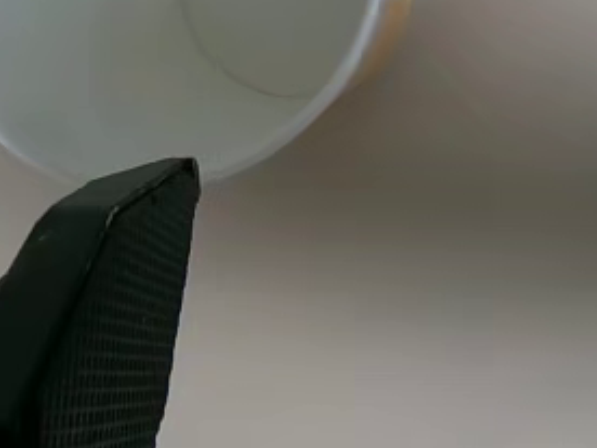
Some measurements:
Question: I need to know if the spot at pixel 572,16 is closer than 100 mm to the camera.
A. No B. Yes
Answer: A.

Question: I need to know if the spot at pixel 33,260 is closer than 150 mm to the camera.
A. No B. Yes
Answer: B.

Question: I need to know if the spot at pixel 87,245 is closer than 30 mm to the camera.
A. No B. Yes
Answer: A.

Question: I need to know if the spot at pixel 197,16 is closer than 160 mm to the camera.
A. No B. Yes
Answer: A.

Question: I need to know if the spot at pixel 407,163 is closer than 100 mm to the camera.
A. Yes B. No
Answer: B.

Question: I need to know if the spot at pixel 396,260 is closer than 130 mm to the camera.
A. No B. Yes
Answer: A.

